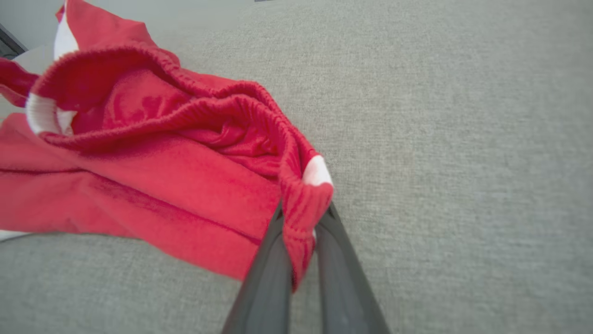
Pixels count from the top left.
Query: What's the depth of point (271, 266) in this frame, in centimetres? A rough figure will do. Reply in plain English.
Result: The camera is separated from point (271, 266) by 6 centimeters.
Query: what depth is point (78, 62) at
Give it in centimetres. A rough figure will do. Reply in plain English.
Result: Seen from the camera, point (78, 62) lies at a depth of 13 centimeters.
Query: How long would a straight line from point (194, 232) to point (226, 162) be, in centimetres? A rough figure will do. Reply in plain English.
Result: The distance separating point (194, 232) and point (226, 162) is roughly 4 centimeters.
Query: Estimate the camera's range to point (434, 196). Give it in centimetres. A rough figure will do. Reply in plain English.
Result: Point (434, 196) appears at a camera distance of 11 centimeters.
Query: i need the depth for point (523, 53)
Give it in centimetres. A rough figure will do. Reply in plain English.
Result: Along the camera's viewing axis, point (523, 53) is 15 centimeters out.
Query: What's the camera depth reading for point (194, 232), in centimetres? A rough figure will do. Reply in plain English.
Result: The distance from the camera to point (194, 232) is 12 centimeters.
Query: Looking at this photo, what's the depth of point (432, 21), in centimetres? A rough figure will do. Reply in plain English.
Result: The distance from the camera to point (432, 21) comes out to 19 centimeters.
